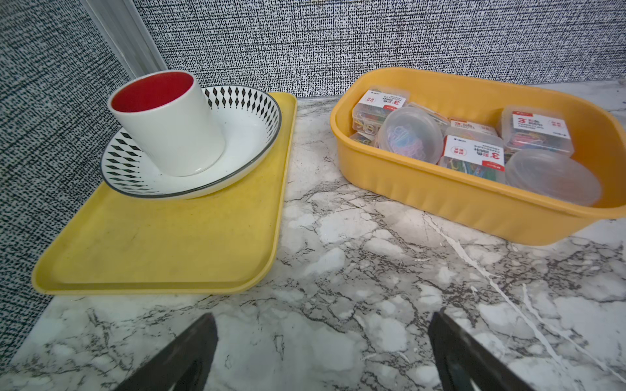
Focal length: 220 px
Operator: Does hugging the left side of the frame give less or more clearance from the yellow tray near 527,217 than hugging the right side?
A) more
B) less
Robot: A
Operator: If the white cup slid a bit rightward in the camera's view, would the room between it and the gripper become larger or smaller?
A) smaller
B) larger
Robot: A
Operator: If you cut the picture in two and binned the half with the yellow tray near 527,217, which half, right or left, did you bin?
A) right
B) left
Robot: A
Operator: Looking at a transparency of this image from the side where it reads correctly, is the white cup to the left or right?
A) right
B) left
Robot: B
